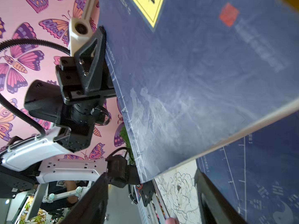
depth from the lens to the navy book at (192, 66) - 0.07m
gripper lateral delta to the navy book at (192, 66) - right 0.02m
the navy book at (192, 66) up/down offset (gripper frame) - up 0.07m
